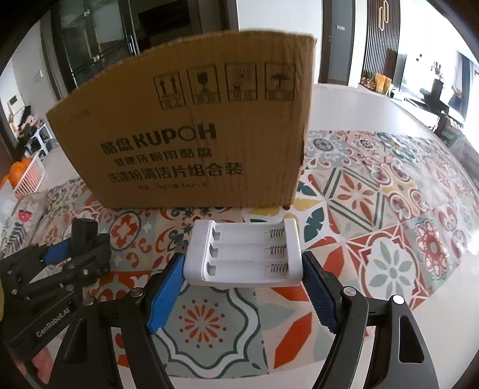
the way the patterned tile cloth at pixel (385, 208) has to move sideways to be horizontally centred in the shot: left.
In this photo, the way the patterned tile cloth at pixel (385, 208) must go, left or right, to reach the cardboard box at pixel (203, 119) is left.
Left/right direction to push the patterned tile cloth at pixel (385, 208) to the white adapter: left.
the depth move for the white adapter to reach the patterned tile cloth at pixel (385, 208), relative to the camera, is farther
